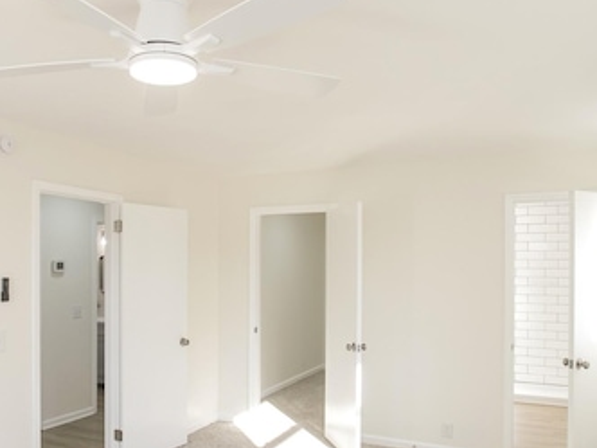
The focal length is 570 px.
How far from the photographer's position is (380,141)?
158 inches

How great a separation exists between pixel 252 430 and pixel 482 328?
2093 mm

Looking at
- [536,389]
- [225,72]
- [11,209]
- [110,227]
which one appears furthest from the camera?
[536,389]

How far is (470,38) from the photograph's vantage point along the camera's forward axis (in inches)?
89.2

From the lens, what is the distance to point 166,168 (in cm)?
465

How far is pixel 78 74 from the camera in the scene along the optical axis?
2482 millimetres

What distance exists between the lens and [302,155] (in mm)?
4426

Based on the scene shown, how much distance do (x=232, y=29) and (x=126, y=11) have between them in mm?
600

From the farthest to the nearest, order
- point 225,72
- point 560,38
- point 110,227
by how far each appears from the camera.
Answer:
point 110,227 > point 560,38 > point 225,72

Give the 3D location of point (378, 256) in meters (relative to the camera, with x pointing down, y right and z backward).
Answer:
(0.28, 0.63, -4.81)

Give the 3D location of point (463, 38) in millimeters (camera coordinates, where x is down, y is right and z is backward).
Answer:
(-671, 587, -2263)

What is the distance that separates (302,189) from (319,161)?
50cm

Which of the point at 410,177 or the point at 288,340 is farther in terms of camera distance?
the point at 288,340

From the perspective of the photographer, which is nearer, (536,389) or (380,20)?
(380,20)

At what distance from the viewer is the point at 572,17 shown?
2.13 m

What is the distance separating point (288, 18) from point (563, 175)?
350cm

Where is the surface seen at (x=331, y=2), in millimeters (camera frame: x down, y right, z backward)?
(-504, 68, -1382)

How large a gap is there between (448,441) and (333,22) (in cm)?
358

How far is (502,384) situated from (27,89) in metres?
3.79

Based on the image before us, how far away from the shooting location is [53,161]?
3.49 meters

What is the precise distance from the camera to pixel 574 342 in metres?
3.74

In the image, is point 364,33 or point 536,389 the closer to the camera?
point 364,33

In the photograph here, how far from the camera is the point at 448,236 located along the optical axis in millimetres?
4620
